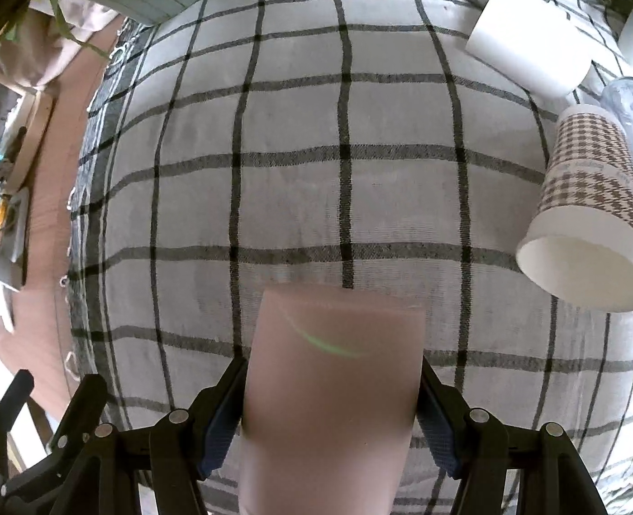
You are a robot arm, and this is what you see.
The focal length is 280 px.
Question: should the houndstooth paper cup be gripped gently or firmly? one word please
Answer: gently

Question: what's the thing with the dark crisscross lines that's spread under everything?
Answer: a checked cloth

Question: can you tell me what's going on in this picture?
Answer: a black two-fingered gripper is over a pink cylindrical object on a checked cloth, with paper cups lying off to the right.

Question: Looking at this photo, what's the depth of the point at (192, 389)?
Answer: approx. 15.0 cm

Question: what is distance between the pink cup at pixel (332, 402) and the checked cloth at pixel (306, 166)
Answer: approx. 11.3 cm

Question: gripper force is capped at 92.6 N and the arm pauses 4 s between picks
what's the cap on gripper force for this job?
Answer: the gripper force is capped at 92.6 N.

